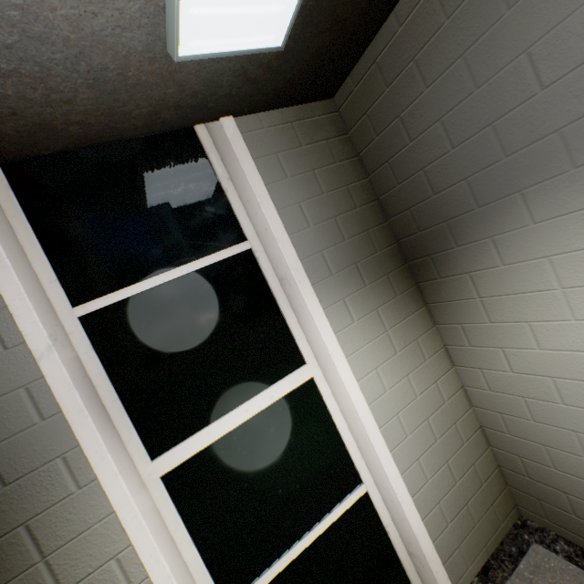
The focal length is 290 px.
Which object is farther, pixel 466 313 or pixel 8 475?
pixel 466 313

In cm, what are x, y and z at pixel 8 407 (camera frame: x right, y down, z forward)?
(-116, 47, 120)

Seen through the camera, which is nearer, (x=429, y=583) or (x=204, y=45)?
(x=204, y=45)

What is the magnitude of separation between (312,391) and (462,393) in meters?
1.14

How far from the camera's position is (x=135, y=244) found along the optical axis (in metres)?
1.62

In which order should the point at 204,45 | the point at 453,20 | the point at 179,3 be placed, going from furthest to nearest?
the point at 453,20 → the point at 204,45 → the point at 179,3

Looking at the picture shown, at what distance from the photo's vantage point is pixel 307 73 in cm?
165

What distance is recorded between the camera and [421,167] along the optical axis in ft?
5.60

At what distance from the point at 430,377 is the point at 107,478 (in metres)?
1.95

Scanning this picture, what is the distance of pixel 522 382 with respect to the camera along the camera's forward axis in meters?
1.74

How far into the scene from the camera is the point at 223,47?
1.18 metres

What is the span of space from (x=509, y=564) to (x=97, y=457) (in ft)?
8.64

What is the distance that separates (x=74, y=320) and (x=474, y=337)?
90.8 inches

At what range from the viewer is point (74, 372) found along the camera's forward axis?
1327 mm

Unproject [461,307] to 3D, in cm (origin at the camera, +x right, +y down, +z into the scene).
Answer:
(109, 10, 188)

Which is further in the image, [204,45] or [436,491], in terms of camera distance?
[436,491]

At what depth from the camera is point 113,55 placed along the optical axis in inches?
41.6

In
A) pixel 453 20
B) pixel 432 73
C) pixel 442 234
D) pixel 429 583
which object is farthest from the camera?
pixel 429 583

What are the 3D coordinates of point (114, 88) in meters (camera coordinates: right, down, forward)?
(-0.72, -0.83, 1.19)

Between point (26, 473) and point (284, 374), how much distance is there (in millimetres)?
1244

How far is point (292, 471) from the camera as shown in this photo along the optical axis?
179 centimetres

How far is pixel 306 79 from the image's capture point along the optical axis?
1.70 meters

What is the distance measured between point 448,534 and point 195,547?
1.62m
